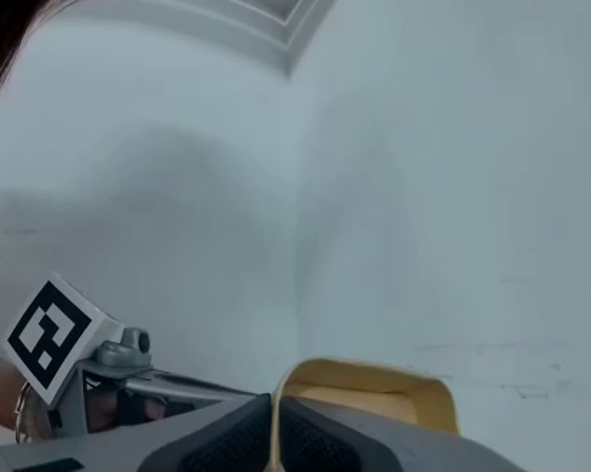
<question>The surface at [179, 346] is how far from the camera? Answer in a sentence.</question>
<answer>It's 30.1 cm away.</answer>
<question>depth of the surface at [182, 332]
Tell me briefly.</question>
<answer>31.2 cm or so.</answer>
<question>Tell me the distance between the camera and the surface at [199, 195]. Answer in a sentence.</question>
<answer>It's about 38.9 cm away.</answer>
<question>The surface at [281, 123] is how far from the camera? Tell me briefly.</question>
<answer>55.7 cm, roughly.</answer>
<question>So how far away from us is the surface at [193, 236] in this picture? Tell me briefly.</question>
<answer>Somewhere near 36.6 cm.</answer>
<question>For this image, is the surface at [419, 266] less than 15 cm away from the camera? (yes/no)</question>
<answer>no</answer>
